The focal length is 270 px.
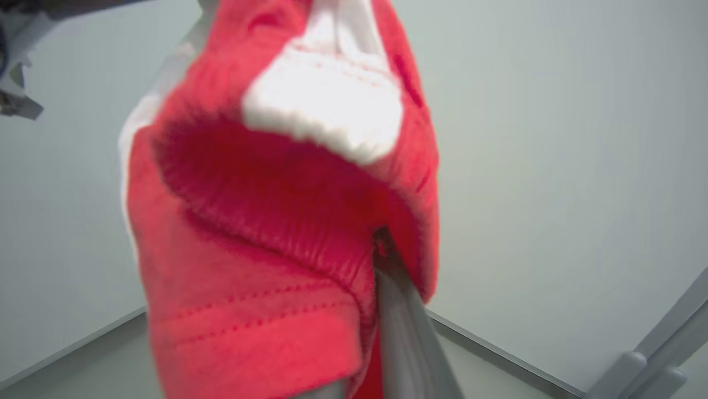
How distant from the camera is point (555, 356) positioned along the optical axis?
0.608m

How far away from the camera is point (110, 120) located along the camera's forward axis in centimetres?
43.8

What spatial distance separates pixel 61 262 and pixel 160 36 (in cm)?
42.7

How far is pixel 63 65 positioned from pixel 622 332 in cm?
110.4

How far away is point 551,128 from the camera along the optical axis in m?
0.486

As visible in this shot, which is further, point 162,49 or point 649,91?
point 162,49

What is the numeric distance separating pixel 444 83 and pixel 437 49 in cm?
6.7

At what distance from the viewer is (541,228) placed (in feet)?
1.800

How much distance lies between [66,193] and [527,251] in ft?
2.855

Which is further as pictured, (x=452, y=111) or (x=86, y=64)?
(x=452, y=111)

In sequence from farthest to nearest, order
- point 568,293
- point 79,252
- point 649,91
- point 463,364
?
point 463,364 → point 568,293 → point 79,252 → point 649,91

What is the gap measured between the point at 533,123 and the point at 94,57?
0.759 meters

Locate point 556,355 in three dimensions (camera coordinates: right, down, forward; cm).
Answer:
(46.6, 31.3, 60.4)

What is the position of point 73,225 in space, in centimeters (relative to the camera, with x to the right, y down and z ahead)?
(-48.3, 0.8, 43.6)

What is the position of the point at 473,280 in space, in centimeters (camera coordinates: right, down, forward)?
(29.1, 14.7, 66.3)

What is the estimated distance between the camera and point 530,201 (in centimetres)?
54.5

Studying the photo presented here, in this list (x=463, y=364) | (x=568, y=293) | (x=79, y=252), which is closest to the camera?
(x=79, y=252)

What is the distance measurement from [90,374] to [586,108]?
45.06 inches

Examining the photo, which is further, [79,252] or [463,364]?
[463,364]

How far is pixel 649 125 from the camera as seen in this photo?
1.342 ft

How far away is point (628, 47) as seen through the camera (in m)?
0.389

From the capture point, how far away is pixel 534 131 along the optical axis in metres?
0.502

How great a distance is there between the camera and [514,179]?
21.63 inches
